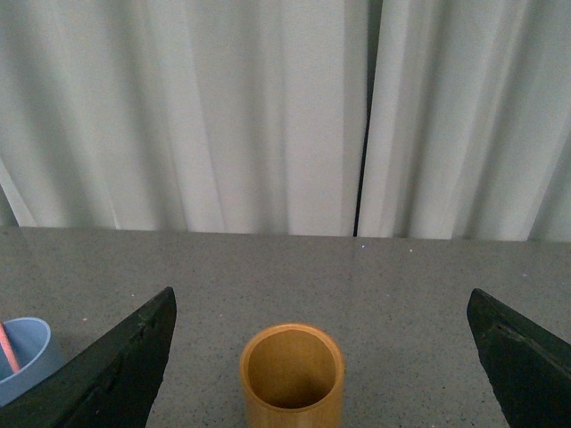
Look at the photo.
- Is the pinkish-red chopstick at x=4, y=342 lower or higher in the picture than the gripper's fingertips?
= Lower.
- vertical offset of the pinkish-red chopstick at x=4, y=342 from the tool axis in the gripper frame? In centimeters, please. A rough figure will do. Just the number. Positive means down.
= 20
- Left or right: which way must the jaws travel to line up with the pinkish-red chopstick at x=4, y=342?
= left
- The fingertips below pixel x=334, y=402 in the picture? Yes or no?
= No.
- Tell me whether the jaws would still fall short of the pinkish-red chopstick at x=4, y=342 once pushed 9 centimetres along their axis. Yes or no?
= Yes.
